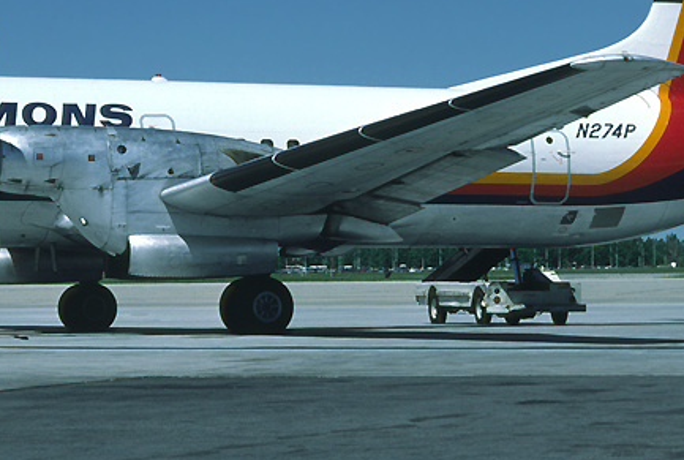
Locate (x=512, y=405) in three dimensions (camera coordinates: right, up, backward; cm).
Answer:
(148, -153, -1293)

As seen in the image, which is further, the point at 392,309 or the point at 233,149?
the point at 392,309

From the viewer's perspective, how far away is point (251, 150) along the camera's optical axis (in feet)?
84.6

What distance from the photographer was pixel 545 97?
72.7 ft

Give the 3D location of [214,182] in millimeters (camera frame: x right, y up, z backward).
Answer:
(-2121, 782, -23785)

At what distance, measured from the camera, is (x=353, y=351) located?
20.4 m

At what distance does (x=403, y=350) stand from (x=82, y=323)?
836 centimetres

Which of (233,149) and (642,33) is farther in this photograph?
(642,33)

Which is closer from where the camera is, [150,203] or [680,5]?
[150,203]

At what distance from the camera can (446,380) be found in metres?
15.6

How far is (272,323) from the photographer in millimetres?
25516

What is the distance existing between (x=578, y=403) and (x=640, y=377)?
126 inches

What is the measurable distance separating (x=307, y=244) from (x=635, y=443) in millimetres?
15932

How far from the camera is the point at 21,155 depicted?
77.9 ft

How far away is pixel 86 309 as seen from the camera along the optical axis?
27274 mm

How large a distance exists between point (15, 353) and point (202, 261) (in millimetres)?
4685

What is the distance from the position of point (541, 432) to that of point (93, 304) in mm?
17559

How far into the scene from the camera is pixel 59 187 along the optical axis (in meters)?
24.1

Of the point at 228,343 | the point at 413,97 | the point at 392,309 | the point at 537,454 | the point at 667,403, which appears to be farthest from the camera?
the point at 392,309

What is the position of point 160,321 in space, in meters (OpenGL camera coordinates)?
(-4.19, -2.12, -33.18)

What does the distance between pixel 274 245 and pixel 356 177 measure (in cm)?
206

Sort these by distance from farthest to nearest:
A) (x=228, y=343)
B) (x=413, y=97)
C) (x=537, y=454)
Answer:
1. (x=413, y=97)
2. (x=228, y=343)
3. (x=537, y=454)

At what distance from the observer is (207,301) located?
54.4m
